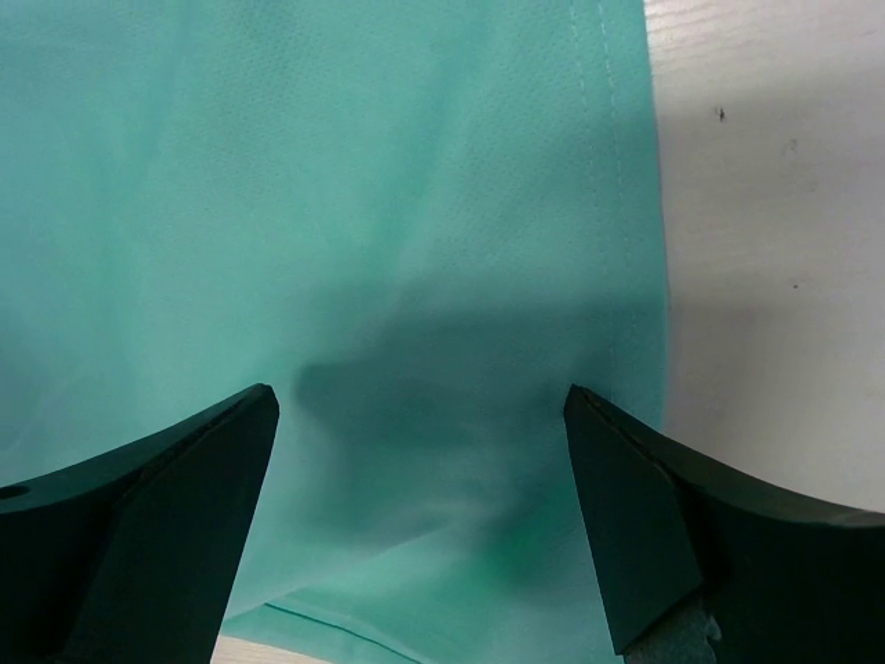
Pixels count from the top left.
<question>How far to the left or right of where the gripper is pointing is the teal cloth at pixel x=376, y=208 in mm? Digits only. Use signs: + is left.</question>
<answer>11</answer>
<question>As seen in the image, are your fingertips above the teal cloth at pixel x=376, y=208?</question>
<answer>No</answer>
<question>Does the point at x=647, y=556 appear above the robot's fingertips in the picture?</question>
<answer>No</answer>
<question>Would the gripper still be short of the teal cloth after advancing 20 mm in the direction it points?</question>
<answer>Yes</answer>
